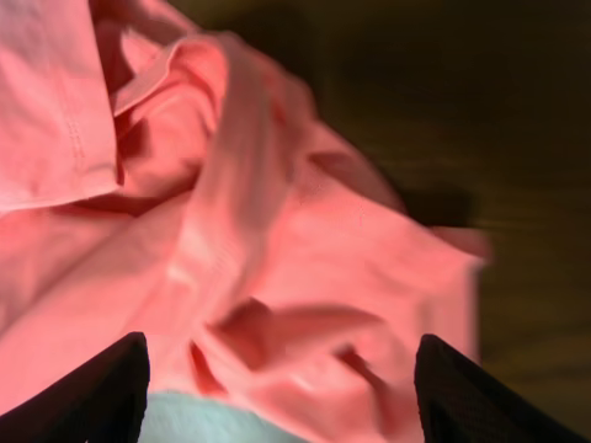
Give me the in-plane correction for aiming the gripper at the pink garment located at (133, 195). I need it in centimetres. Left by 6.7 centimeters, then up by 0.7 centimeters.
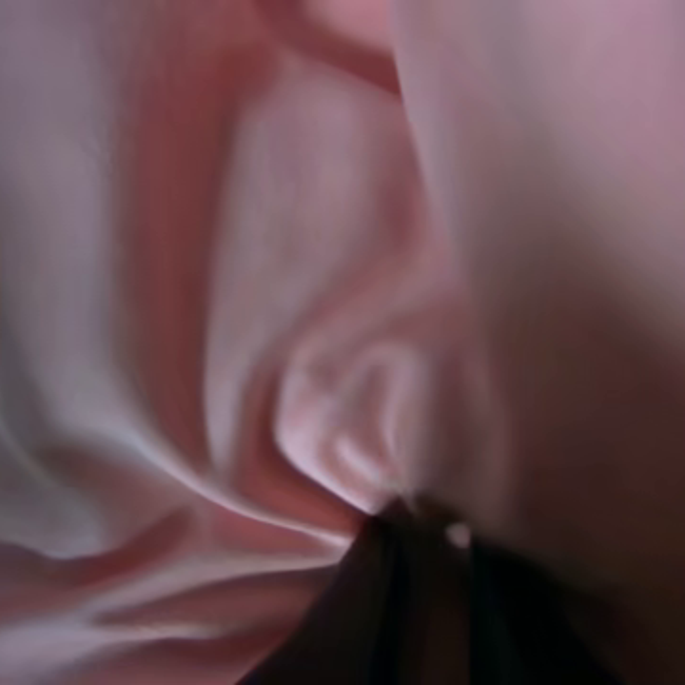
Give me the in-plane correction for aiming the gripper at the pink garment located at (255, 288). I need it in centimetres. Left by 2.6 centimeters, then up by 4.1 centimeters.
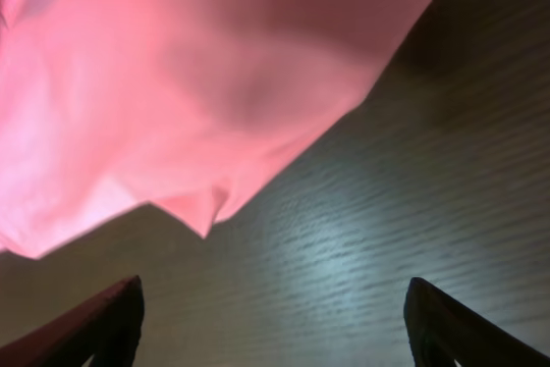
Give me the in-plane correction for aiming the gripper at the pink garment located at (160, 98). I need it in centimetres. Left by 5.5 centimeters, then up by 4.2 centimeters.
